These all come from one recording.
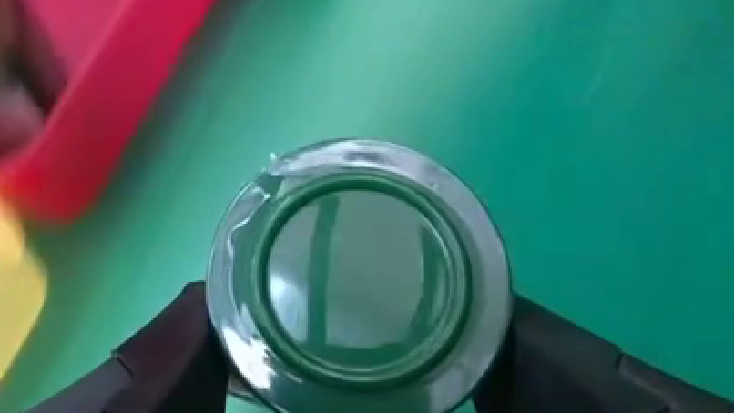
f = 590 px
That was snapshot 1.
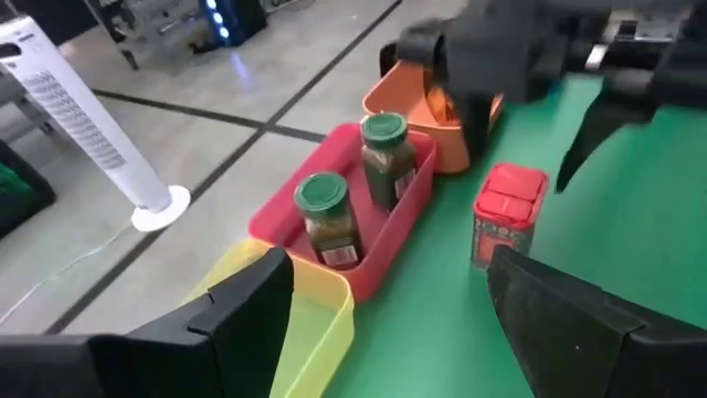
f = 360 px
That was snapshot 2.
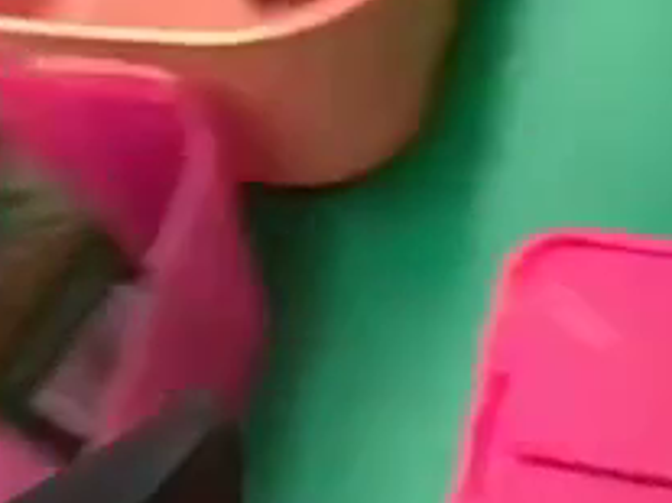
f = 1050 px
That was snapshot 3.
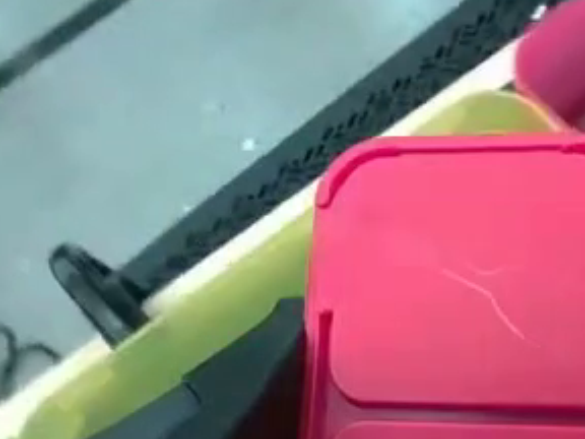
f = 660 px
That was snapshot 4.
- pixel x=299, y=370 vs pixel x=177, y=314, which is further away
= pixel x=177, y=314
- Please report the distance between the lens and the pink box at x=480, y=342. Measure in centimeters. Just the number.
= 8
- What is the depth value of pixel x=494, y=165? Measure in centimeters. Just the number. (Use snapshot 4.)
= 9
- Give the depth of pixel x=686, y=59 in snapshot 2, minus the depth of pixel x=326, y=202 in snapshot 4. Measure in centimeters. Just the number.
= 7
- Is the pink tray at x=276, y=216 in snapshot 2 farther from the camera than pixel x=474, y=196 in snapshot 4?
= Yes
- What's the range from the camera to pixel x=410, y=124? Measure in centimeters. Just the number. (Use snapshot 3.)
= 27
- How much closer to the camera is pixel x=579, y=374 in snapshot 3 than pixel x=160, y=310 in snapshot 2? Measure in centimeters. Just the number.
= 126
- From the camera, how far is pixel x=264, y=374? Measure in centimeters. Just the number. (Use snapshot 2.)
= 8
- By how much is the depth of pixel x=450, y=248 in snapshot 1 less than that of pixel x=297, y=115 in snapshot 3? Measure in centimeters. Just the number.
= 15
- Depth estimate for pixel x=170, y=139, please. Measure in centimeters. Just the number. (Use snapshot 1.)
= 25
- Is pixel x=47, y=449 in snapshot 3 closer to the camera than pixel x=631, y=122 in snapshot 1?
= Yes
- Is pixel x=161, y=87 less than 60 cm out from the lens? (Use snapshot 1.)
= Yes
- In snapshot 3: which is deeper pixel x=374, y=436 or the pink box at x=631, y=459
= pixel x=374, y=436
